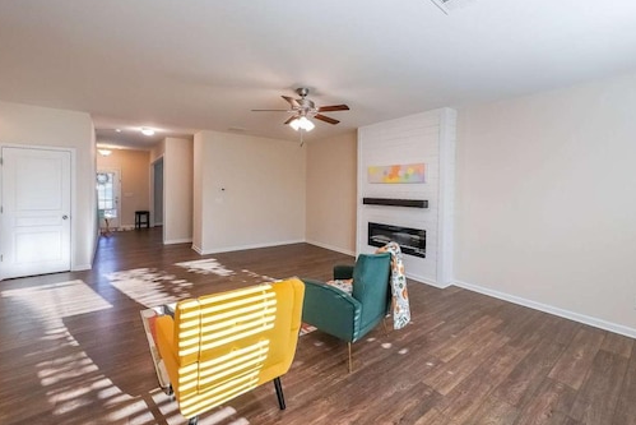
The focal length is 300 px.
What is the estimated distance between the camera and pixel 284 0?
1.98 meters

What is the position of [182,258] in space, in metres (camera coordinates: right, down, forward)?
(-2.70, 0.90, 6.21)

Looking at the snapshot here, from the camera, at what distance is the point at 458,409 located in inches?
82.6

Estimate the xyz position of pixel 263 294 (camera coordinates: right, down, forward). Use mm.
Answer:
(-303, 452, 1728)

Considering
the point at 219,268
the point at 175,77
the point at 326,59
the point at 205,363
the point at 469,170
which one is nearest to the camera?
the point at 205,363

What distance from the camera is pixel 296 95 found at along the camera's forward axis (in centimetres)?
383

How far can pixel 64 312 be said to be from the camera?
11.8 ft

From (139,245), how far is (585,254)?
27.7 ft

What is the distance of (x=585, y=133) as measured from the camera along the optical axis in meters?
3.29

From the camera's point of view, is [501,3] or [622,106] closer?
[501,3]

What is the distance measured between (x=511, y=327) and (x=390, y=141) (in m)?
3.33

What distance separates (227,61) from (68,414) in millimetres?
3015

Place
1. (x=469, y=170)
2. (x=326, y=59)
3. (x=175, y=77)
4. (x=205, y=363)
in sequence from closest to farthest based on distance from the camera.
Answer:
1. (x=205, y=363)
2. (x=326, y=59)
3. (x=175, y=77)
4. (x=469, y=170)

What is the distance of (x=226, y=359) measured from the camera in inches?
67.1

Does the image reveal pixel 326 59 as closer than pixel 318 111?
Yes

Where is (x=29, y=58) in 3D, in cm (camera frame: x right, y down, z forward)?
(-281, -152, 297)

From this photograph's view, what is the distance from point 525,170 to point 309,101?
2933 millimetres

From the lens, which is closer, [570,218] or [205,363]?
[205,363]

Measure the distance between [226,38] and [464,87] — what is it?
2.75 meters

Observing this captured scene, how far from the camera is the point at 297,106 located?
12.1ft

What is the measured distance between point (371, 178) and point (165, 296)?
386cm

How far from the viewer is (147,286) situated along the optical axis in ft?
14.7

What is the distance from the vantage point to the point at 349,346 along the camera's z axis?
252cm
